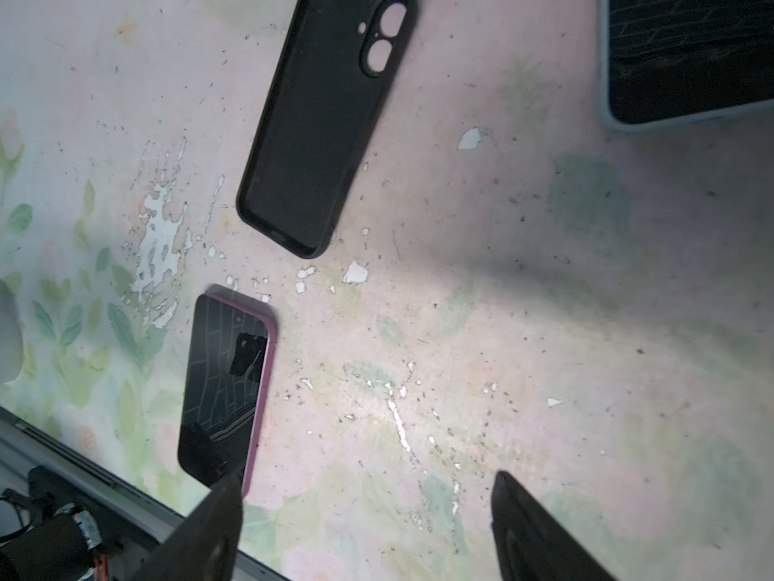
Input: From the camera's view, does the purple-edged phone sit left or right of the gripper?
Output: Left.
Input: Is the matte black phone case at (x=325, y=98) farther from the gripper's fingertips than 9 centimetres, taking the shortest straight path? True or false?
Output: True.
Input: Would the fingertips stop short of the purple-edged phone with the gripper advancing 20 centimetres? True or false?
Output: False.
Input: If the purple-edged phone were slid to the matte black phone case at (x=325, y=98), which way would it move in the image, down or up?
Output: Up.
